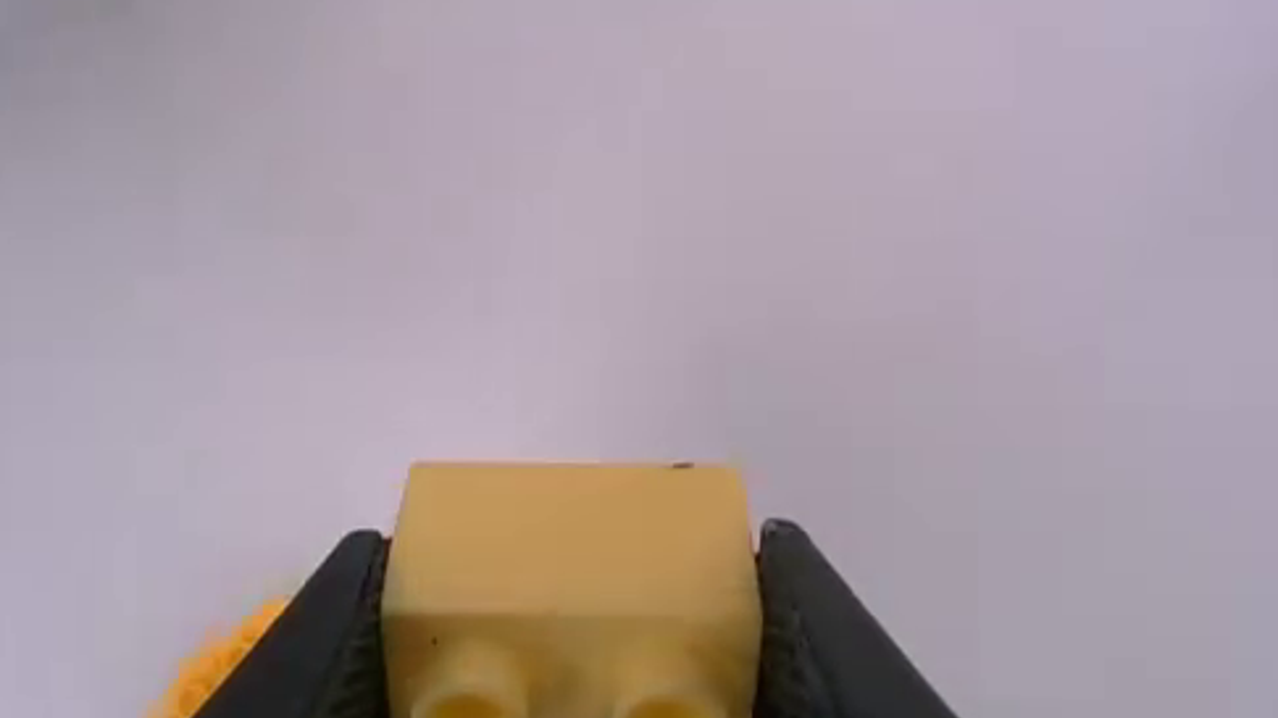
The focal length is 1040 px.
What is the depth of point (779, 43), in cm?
28.8
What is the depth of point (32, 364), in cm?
29.8
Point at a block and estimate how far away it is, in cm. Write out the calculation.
Position in the image: (571, 608)
Edge pixels: (385, 645), (756, 645)
Apparent size = 756 - 385 = 371 px
Actual size ~ 3.0 cm
Distance from the camera = focal length * actual size / apparent size = 1040 * 3.0 / 371 = 8.4 cm
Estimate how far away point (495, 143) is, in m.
0.29
